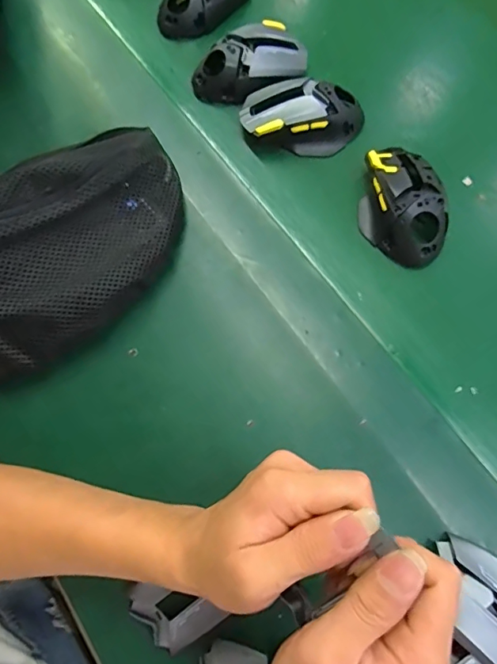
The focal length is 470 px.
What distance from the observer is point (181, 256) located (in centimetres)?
41.5

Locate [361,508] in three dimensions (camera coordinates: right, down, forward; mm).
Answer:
(52, 81, 214)

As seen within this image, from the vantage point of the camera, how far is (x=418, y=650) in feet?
0.650

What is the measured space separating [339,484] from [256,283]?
21.9cm

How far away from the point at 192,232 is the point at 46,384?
0.589ft

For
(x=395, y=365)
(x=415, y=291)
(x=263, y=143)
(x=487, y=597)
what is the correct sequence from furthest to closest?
(x=263, y=143), (x=415, y=291), (x=395, y=365), (x=487, y=597)

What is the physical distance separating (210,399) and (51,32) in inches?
17.11

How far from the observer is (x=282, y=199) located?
0.443m

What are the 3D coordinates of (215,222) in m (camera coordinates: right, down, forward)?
(-0.030, -0.099, 0.423)

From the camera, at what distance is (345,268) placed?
1.366ft

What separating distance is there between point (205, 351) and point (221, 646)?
209 millimetres

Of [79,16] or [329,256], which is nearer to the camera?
[329,256]

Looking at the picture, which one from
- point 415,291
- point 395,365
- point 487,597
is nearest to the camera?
point 487,597

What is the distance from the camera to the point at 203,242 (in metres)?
0.417

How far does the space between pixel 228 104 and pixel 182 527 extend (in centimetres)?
40.2

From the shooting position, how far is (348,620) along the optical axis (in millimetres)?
203

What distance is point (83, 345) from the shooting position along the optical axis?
0.384 meters

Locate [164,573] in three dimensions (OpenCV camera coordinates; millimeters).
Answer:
(-46, 132, 256)

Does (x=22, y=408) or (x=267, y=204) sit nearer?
(x=22, y=408)

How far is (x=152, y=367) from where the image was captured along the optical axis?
38.8 cm

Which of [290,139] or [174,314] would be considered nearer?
[174,314]

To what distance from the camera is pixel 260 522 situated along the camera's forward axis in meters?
0.224

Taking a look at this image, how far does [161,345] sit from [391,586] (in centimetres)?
25.3
